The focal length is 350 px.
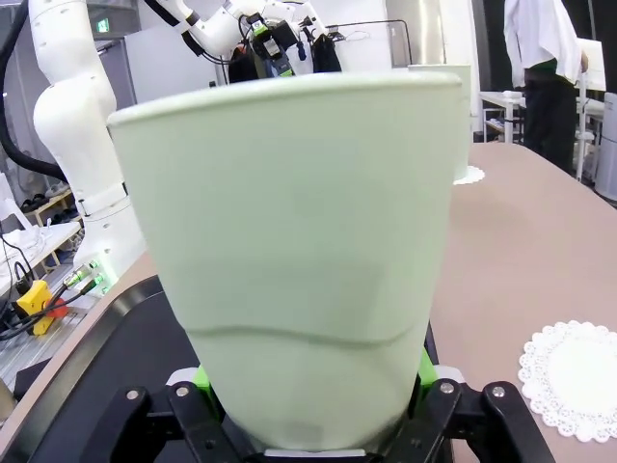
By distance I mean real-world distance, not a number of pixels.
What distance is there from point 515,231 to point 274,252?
0.321 m

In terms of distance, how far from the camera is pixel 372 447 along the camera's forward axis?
3.96 inches

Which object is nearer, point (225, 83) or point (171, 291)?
point (171, 291)

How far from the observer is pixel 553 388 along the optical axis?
154 millimetres

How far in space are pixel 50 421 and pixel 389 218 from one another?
25.5 cm

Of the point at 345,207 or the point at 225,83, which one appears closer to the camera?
the point at 345,207

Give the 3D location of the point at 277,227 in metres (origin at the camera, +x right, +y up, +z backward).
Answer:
(-0.007, 0.003, -0.063)

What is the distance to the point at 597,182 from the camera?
2143 millimetres

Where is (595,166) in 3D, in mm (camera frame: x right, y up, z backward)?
(2392, 638, -2238)

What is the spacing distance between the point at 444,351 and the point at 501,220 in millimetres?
198

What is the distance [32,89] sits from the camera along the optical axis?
2.186 meters

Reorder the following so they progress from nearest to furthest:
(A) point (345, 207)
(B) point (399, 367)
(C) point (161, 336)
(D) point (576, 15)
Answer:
(A) point (345, 207) → (B) point (399, 367) → (C) point (161, 336) → (D) point (576, 15)

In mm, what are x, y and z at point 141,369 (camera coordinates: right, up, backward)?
(-121, -90, -215)

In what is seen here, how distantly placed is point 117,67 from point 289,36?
13.021ft

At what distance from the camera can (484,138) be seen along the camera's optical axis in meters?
2.735

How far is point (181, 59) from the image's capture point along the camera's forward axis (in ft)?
11.041

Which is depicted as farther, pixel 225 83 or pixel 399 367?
pixel 225 83

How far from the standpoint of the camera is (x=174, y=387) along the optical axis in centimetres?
9.7

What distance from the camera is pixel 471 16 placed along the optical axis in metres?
3.026

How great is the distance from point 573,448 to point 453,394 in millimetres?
111

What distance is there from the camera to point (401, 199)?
6.0 centimetres

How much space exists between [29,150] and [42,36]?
9.582ft

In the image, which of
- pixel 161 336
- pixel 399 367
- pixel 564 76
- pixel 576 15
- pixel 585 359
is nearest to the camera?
pixel 399 367
